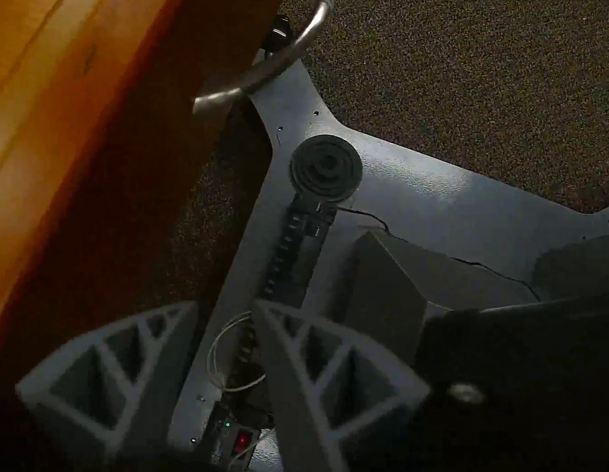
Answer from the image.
sensor-to-spot at pixel (501, 95) distance: 31.3 in
the spot at pixel (148, 76) vs the spot at pixel (302, 265) nearer: The spot at pixel (148, 76)
range to the spot at pixel (510, 256): 24.6 in
range the spot at pixel (205, 360) to the spot at pixel (148, 76): 19.6 in
